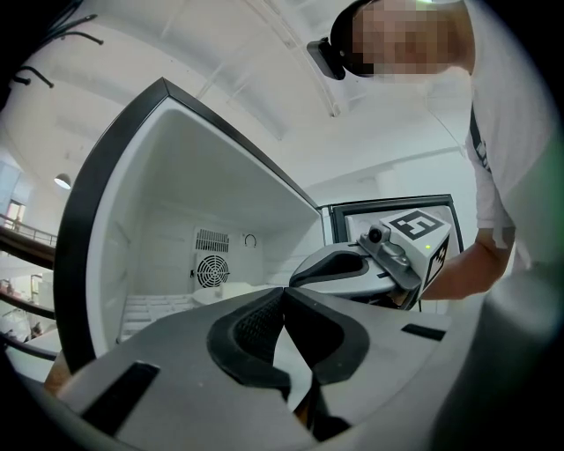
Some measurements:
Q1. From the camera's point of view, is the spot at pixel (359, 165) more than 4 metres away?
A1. No.

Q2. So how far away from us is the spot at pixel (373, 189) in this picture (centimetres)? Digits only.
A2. 248.6

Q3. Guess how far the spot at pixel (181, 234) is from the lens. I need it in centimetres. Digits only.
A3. 25.6

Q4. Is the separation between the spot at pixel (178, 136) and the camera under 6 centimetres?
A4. No.

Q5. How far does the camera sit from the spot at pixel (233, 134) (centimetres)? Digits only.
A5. 15.2

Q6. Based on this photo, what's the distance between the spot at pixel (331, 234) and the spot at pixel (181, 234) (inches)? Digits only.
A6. 15.8

